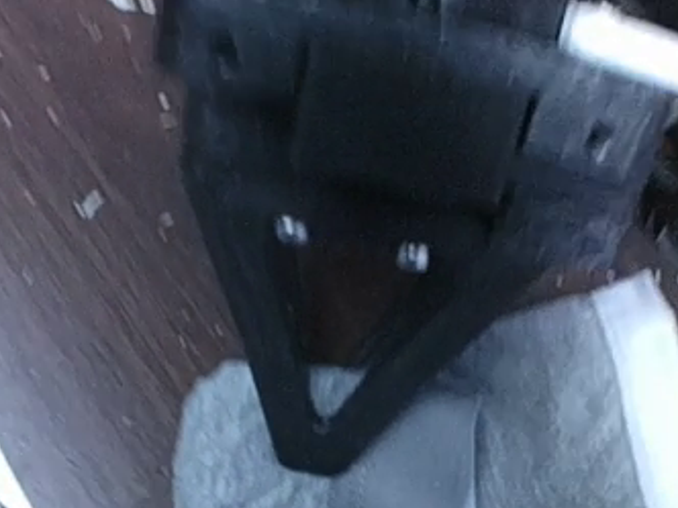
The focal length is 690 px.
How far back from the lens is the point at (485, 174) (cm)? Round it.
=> I'd say 8 cm.
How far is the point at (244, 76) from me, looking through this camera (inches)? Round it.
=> Estimated at 3 in.
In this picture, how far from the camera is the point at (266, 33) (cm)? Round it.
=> That's 8 cm.
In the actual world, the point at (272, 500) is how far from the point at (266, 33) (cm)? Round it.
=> It comes to 10 cm.
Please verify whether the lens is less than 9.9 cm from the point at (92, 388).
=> no
